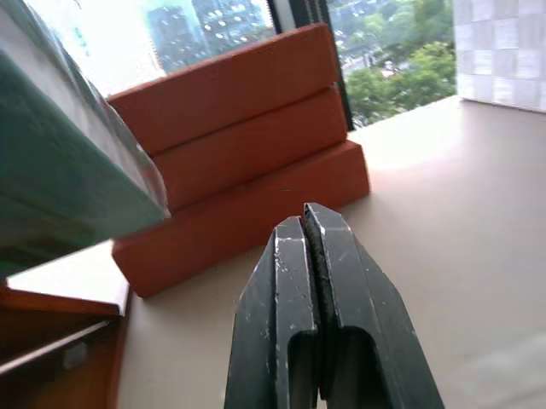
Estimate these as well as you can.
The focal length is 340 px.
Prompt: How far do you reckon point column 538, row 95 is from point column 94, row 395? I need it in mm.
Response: ~465 millimetres

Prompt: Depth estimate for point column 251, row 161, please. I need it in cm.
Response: ~25.8 centimetres

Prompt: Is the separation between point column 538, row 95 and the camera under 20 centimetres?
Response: nope

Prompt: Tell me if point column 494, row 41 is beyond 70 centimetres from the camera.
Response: nope

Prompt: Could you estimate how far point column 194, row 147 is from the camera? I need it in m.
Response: ~0.249 metres

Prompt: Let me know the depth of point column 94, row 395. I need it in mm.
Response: ~193 millimetres

